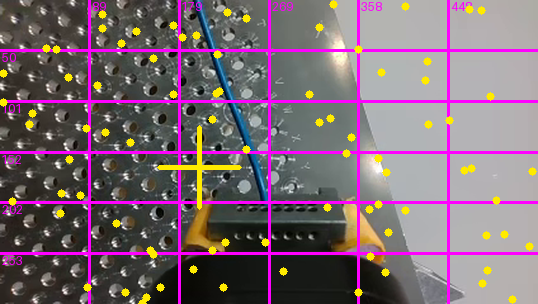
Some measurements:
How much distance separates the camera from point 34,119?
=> About 25.2 cm.
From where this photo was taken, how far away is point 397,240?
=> About 25.5 cm.
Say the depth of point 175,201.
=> About 25.2 cm.
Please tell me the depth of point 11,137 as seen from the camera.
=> About 25.1 cm.
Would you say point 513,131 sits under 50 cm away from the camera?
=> Yes.
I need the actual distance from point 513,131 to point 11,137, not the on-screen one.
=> About 33.9 cm.
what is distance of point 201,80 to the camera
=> About 25.3 cm.
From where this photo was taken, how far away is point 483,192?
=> About 26.7 cm.
